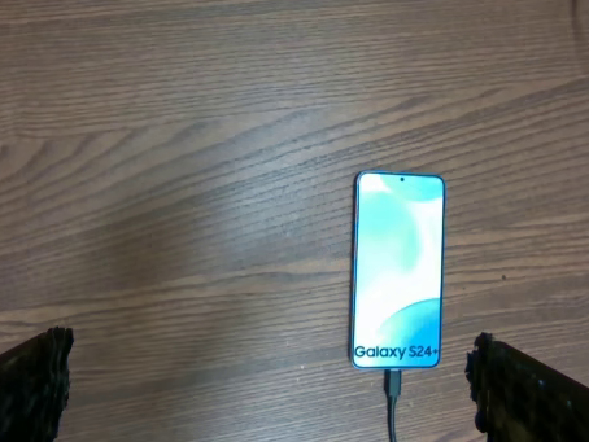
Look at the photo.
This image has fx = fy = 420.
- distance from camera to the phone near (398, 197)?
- About 34.0 centimeters.
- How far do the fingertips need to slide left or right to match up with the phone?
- Just about 9.8 centimeters to the right.
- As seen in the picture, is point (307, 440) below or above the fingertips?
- Point (307, 440) appears below the fingertips in the picture.
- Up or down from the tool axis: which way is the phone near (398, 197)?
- Move the gripper down.
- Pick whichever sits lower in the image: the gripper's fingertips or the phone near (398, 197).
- The gripper's fingertips are lower in the image.
